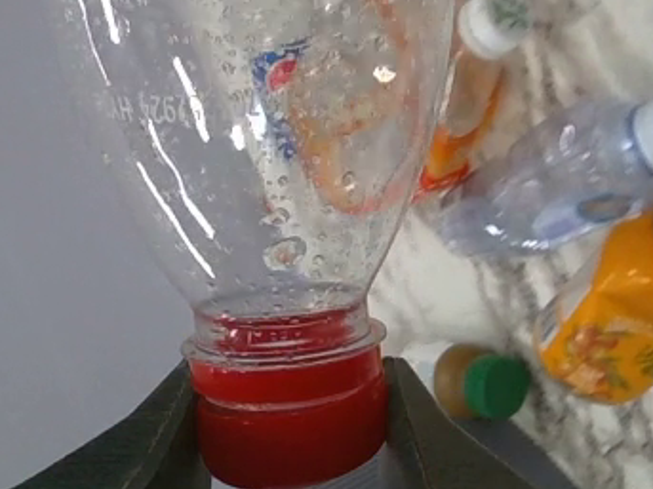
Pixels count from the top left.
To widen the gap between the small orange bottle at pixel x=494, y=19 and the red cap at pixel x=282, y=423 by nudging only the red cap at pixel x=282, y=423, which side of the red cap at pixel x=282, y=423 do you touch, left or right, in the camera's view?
right

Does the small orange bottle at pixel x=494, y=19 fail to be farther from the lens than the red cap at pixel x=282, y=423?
no

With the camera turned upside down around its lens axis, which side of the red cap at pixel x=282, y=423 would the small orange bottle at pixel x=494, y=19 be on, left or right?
left

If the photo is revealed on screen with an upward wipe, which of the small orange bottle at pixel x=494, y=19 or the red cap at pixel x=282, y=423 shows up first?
the red cap

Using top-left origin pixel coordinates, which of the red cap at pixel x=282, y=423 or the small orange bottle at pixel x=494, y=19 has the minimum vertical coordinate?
the small orange bottle

